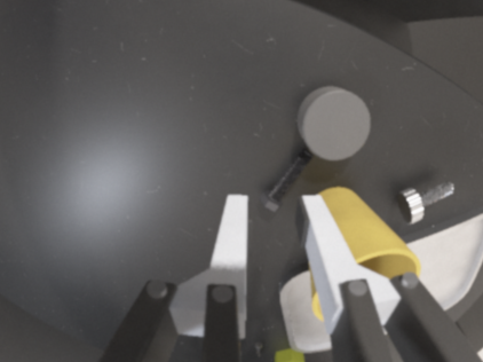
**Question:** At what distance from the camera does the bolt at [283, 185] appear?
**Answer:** 0.186 m

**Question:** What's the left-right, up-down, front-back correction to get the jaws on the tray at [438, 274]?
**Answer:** Right: 0.226 m; down: 0.173 m; forward: 0.088 m

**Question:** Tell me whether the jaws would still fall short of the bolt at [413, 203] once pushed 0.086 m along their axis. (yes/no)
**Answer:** No

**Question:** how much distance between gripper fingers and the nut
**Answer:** 0.318 m

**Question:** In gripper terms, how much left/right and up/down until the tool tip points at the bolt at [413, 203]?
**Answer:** Right: 0.121 m; down: 0.046 m

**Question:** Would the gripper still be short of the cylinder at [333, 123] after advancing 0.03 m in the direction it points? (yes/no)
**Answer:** Yes

